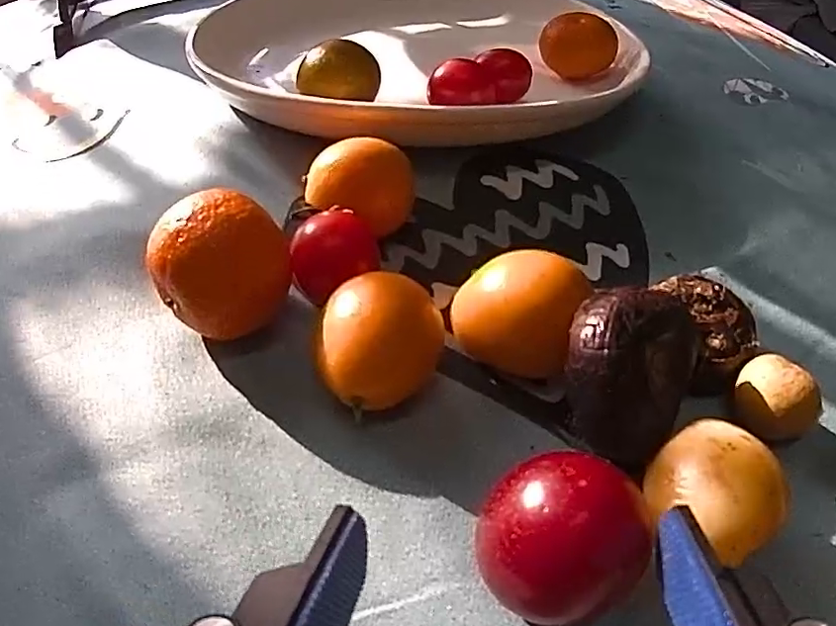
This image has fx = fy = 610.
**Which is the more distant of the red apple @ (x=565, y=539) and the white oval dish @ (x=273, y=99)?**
the white oval dish

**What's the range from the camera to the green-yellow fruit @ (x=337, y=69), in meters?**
about 0.233 meters

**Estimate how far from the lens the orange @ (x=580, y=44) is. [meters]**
about 0.306 meters

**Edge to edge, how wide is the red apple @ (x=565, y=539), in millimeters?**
about 38 millimeters

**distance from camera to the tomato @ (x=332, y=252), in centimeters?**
about 18.1 centimeters

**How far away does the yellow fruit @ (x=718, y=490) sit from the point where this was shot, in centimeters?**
about 12.8 centimeters

